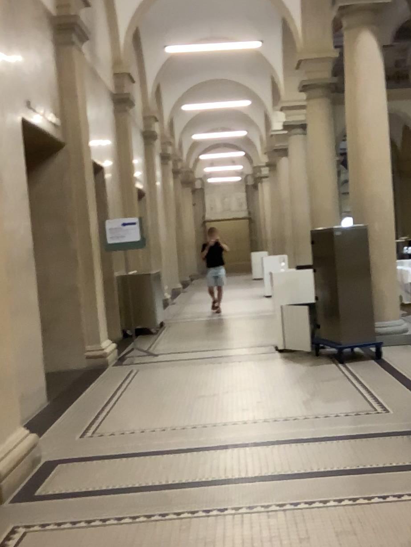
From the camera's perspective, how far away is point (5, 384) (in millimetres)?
4596

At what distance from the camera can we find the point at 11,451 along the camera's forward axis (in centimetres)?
454

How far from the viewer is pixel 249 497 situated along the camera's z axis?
383 centimetres

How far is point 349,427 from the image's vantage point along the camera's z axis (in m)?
4.86

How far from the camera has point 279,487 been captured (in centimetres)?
394

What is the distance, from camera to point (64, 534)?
11.8 ft

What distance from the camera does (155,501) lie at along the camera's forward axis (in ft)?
12.9

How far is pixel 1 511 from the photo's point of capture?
13.1ft
